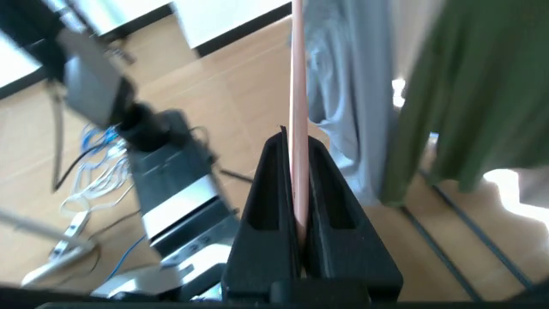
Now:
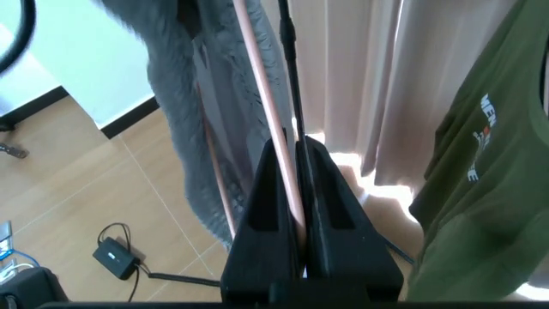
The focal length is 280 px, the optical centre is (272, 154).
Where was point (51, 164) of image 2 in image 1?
[152, 72]
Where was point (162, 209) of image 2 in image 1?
[237, 123]
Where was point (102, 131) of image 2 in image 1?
[194, 50]
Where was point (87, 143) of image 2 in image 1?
[182, 59]
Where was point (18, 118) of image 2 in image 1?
[131, 29]
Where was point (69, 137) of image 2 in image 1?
[167, 51]
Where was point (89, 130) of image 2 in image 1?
[184, 48]
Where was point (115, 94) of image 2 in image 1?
[211, 17]
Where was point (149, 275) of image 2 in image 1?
[220, 172]
